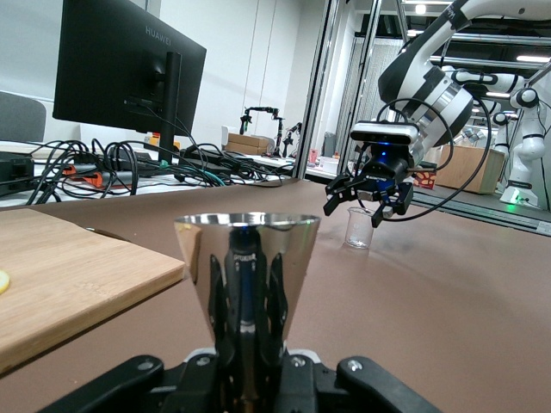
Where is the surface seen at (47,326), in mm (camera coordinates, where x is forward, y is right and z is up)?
(206, -144, -73)

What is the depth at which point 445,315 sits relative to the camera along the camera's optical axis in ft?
1.177

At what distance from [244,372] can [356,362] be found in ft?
0.128

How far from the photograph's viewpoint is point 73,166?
0.668 meters

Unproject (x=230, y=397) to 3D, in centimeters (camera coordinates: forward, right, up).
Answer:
(10.8, -1.6, -6.1)

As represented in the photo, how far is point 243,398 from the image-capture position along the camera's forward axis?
10.8cm

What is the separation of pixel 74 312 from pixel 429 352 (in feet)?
0.908

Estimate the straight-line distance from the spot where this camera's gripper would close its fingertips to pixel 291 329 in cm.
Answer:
12.3

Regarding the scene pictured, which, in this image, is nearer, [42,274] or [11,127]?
[42,274]

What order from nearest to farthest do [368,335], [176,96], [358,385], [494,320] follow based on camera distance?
[358,385] < [368,335] < [494,320] < [176,96]

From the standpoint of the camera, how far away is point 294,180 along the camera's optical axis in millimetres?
1286

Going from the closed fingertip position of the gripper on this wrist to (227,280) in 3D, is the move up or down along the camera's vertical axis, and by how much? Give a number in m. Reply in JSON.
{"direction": "up", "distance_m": 0.041}

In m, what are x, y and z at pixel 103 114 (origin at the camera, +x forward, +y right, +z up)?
(0.839, -0.444, 0.242)

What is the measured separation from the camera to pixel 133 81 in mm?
893

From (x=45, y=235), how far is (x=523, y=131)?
2565 mm

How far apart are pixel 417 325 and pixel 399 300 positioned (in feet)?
0.173

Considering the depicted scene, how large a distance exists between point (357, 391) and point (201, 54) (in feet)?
4.131

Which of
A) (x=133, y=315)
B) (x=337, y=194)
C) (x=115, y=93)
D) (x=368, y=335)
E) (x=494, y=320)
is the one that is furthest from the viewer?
(x=115, y=93)

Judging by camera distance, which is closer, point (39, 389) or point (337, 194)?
point (39, 389)

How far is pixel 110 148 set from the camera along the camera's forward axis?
71.0 cm

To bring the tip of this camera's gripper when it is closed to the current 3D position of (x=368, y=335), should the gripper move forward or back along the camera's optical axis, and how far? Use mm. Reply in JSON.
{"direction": "forward", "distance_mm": 126}

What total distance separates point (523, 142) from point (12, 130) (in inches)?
116.05

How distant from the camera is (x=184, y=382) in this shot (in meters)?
0.098

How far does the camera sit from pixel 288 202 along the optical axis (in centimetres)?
83.2

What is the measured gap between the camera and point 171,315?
0.268 m

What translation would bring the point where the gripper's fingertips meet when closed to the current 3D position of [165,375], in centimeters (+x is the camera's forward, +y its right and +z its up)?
(-5.6, -2.7, 0.8)

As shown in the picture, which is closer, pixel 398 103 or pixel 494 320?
pixel 494 320
